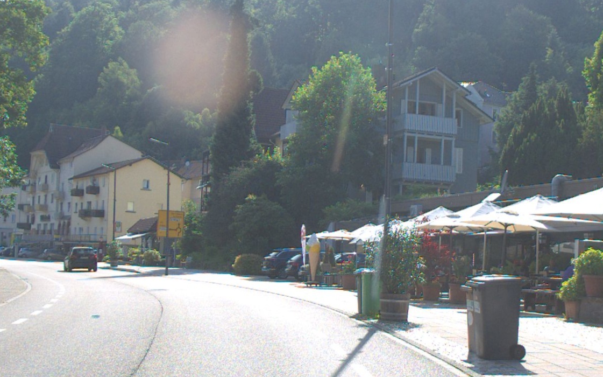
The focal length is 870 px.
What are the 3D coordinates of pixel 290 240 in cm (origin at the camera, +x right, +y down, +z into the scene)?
(-74, 324, 5676)

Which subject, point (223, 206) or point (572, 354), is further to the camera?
point (223, 206)

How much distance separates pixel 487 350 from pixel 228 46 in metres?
61.0

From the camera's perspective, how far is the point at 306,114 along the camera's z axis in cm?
5805

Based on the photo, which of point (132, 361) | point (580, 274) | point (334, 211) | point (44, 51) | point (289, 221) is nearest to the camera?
point (132, 361)

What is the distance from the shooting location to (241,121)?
228 feet

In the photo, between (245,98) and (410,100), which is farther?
(245,98)

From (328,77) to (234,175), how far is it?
9444mm

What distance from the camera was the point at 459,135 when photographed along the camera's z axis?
63.2 m

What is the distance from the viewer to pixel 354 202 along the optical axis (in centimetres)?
5211

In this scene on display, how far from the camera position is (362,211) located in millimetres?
51633

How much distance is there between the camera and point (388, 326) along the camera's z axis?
15581 mm

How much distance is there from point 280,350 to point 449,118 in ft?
173

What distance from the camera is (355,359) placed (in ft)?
36.5

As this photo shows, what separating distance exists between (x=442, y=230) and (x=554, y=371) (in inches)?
624

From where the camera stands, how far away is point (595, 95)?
6413 centimetres

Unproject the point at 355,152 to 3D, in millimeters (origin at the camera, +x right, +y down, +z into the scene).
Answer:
(3561, -2263, 56819)

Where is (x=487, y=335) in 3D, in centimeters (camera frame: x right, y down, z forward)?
(242, 182, 1116)

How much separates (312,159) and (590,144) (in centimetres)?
1780

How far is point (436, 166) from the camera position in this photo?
199 feet

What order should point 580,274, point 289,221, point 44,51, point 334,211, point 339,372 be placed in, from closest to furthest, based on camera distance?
point 339,372 < point 580,274 < point 334,211 < point 289,221 < point 44,51

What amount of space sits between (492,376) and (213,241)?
52967 mm

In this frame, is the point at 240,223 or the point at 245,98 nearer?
the point at 240,223
